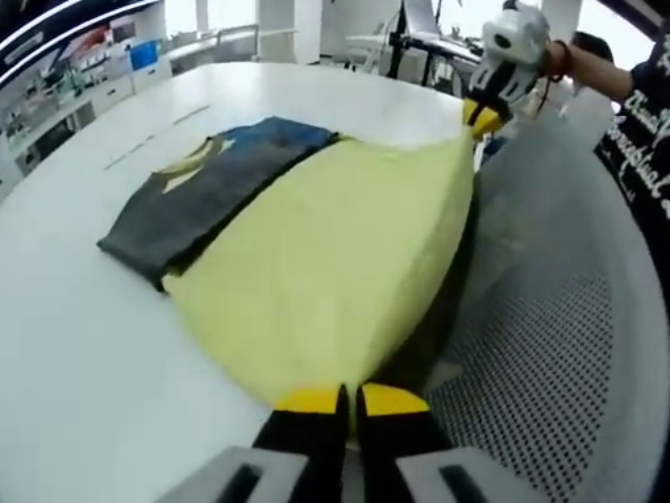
distance from camera to the pale yellow garment @ (329, 254)?
Answer: About 21.0 cm.
Which is farther from the spot the photo was taken from, the surface at (190, 449) or the surface at (177, 261)?
Answer: The surface at (177, 261) is further.
camera to the surface at (274, 440) distance pls
Answer: I'd say 6.7 cm.
Which is nearer to us in this shot, the surface at (271, 109) or the surface at (503, 158)?
Answer: the surface at (503, 158)
